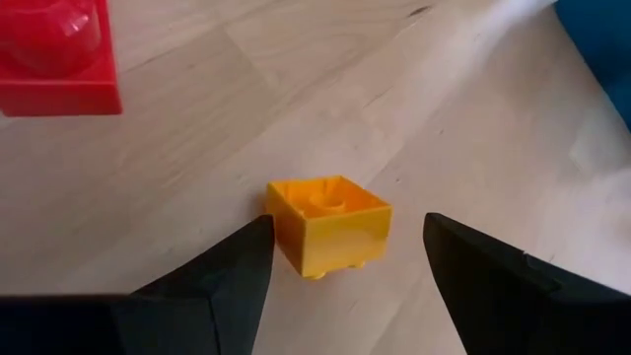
Prompt: Could you estimate how far the point at (611, 65) is from the camera? Answer in mm. Reply in plain English.
Response: The camera is 297 mm from the point at (611, 65).

Prompt: I'd like the distance from the camera to the point at (386, 185). Answer in mm. Reply in plain English.
Response: The camera is 157 mm from the point at (386, 185).

Prompt: i need the depth for the point at (599, 89)
Answer in mm. Reply in plain English.
Response: Roughly 311 mm from the viewpoint.

Prompt: Say the depth of the point at (618, 39). Answer in mm. Reply in plain English.
Response: The point at (618, 39) sits about 282 mm away.

Prompt: Between the point at (100, 201) and the point at (274, 250), what's closest to the camera? Reply in plain English.
Response: I'd say the point at (100, 201).

Prompt: Distance of the point at (297, 212) from the lens? Answer in mm. Reply in plain English.
Response: Roughly 101 mm from the viewpoint.

